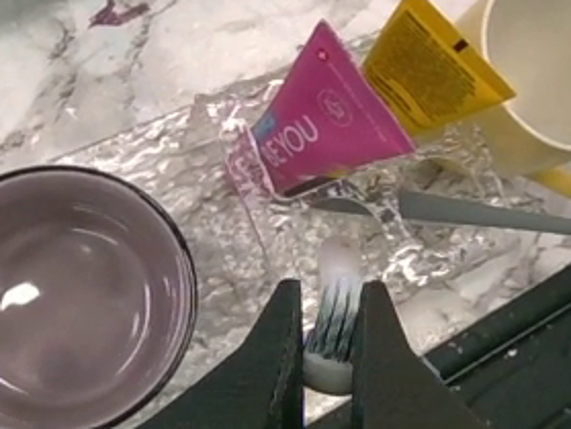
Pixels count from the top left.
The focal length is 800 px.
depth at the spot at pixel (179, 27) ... 39 cm
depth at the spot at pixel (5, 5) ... 37 cm
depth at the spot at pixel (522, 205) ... 41 cm
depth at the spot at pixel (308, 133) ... 27 cm
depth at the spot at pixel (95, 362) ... 34 cm
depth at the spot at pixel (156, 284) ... 30 cm
